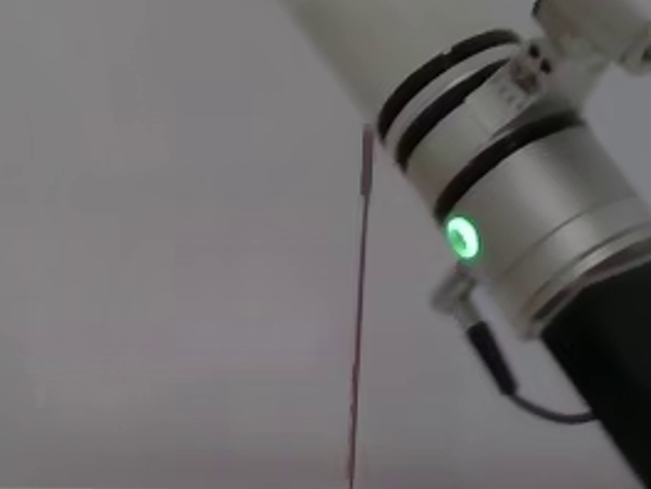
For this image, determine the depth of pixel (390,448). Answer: 78.6cm
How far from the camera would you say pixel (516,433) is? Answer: 79.2cm
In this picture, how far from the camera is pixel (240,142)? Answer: 74.9cm
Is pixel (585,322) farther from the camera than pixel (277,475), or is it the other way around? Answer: pixel (277,475)
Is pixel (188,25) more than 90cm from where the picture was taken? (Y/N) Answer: N
